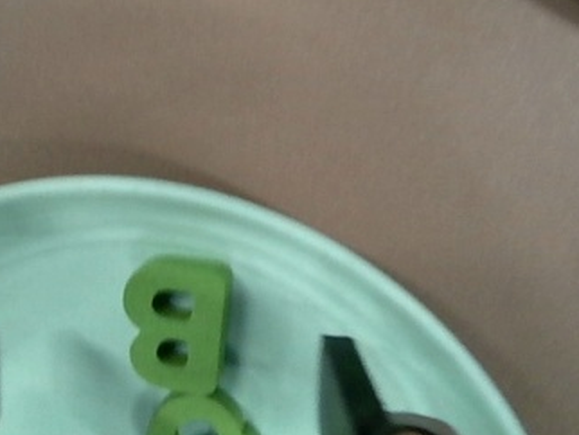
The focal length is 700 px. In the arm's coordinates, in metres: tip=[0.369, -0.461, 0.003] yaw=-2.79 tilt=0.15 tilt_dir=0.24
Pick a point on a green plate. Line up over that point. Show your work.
Green plate: pixel (53, 270)
Going straight down, the gripper lands at: (157, 380)
Gap right in the image ≈ -0.025 m
Gap up in the image ≈ 0.025 m
Image right, in the arm's axes = (cos(yaw), sin(yaw)) = (cos(-2.79), sin(-2.79)) = (-0.939, -0.344)
Image up, in the arm's axes = (-sin(yaw), cos(yaw)) = (0.344, -0.939)
Move = gap right * image right + gap up * image up = -0.025 * (-0.939, -0.344) + 0.025 * (0.344, -0.939) = (0.032, -0.015) m
Target = tip + move = (0.369, -0.461) + (0.032, -0.015) = (0.401, -0.476) m
Length of the move = sqrt(0.032^2 + (-0.015)^2) = 0.035 m
Lined up before moving (within 0.02 m)? 0.035 >= 0.02, so no
